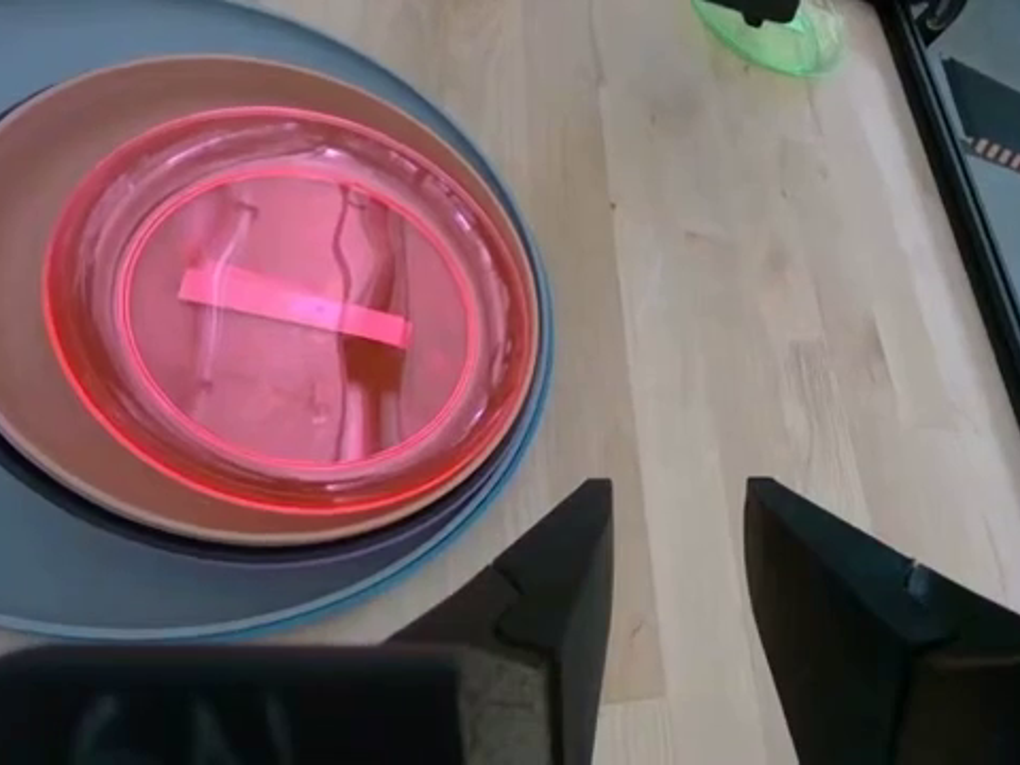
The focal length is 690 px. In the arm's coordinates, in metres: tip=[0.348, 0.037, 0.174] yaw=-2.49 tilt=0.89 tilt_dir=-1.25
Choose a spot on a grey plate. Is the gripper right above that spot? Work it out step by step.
Grey plate: at (37, 572)
Where the gripper would land: (452, 638)
Gap right in the picture ≈ -0.132 m
Gap up in the picture ≈ 0.010 m
Picture right, in the arm's axes = (cos(yaw), sin(yaw)) = (cos(-2.49), sin(-2.49)) = (-0.795, -0.606)
Picture up, in the arm's axes = (-sin(yaw), cos(yaw)) = (0.606, -0.795)
Move = gap right × picture right + gap up × picture up = -0.132 × (-0.795, -0.606) + 0.010 × (0.606, -0.795) = (0.111, 0.072) m
Target = tip + move = (0.348, 0.037) + (0.111, 0.072) = (0.459, 0.109) m
Length of the move = √(0.111² + 0.072²) = 0.132 m
Lined up (within 0.02 m)? 0.132 ≥ 0.02, so no
